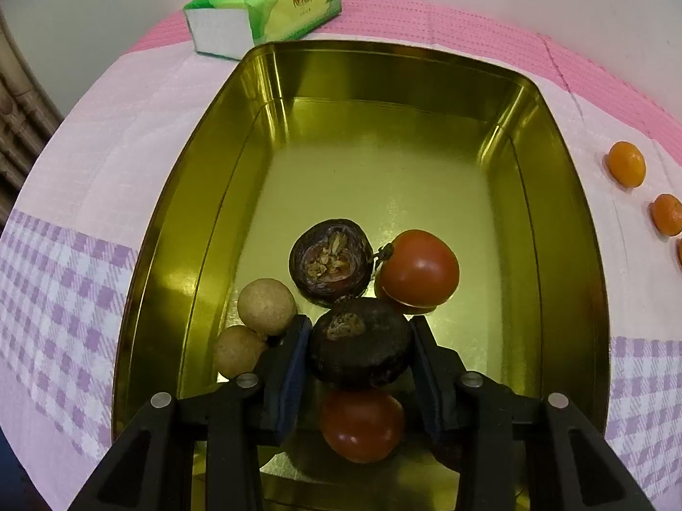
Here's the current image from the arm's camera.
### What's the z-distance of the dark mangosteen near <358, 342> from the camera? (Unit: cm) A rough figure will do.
about 10 cm

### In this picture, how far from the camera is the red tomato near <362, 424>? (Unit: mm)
about 88 mm

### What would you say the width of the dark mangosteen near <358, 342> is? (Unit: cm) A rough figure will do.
about 4 cm

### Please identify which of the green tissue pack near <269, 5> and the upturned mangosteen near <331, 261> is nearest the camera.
the upturned mangosteen

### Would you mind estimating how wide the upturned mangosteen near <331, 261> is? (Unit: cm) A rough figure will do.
about 3 cm

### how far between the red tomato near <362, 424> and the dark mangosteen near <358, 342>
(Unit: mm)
about 29 mm

